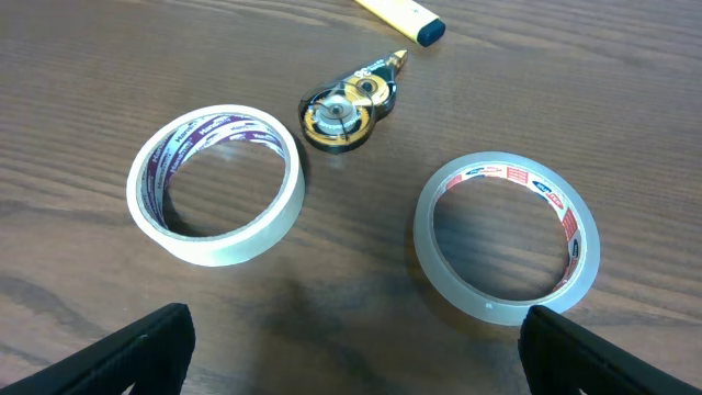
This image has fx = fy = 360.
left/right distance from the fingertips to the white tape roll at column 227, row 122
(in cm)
7.5cm left
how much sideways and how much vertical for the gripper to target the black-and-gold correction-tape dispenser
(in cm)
0.6cm left / 2.5cm up
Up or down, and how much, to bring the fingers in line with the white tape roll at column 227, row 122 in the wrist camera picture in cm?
1.9cm up
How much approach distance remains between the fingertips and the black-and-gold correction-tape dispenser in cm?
about 15.2cm
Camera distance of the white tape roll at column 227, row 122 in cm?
about 21.3cm
